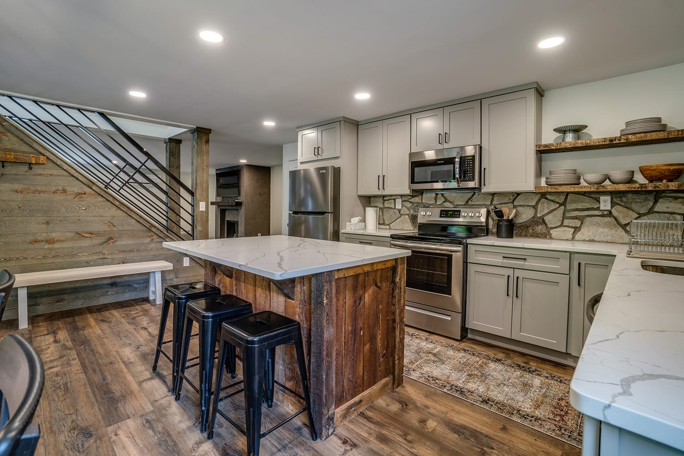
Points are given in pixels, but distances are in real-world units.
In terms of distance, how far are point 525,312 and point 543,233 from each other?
0.86m

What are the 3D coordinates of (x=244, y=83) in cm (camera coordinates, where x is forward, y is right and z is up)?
(304, -89, 132)

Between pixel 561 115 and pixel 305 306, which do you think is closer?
pixel 305 306

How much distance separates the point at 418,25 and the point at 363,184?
228cm

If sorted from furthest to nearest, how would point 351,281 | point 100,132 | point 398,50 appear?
point 100,132 > point 398,50 > point 351,281

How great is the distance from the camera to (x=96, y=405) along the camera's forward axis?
195 centimetres

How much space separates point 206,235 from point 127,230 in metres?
0.96

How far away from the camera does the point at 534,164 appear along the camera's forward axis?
2.94 metres

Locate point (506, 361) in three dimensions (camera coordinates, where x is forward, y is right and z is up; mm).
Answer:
(2613, 1293, -1054)

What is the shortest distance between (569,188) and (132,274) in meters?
4.79

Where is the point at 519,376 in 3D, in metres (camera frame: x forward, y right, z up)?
(2.37, 1.27, -1.06)

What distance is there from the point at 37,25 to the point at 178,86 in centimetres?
108

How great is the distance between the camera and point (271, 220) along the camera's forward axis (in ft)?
30.0

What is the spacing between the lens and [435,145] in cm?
353

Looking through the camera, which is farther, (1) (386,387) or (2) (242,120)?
(2) (242,120)

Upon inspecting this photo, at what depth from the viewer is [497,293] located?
9.38 ft

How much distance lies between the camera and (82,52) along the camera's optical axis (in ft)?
8.12

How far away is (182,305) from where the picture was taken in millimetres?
2064

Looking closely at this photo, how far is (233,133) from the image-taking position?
5.12 meters

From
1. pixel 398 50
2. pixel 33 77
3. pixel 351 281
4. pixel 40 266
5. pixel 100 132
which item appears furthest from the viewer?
pixel 100 132

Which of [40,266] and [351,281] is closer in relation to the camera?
[351,281]

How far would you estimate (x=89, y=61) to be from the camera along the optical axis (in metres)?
2.62

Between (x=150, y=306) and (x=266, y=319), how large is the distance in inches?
118
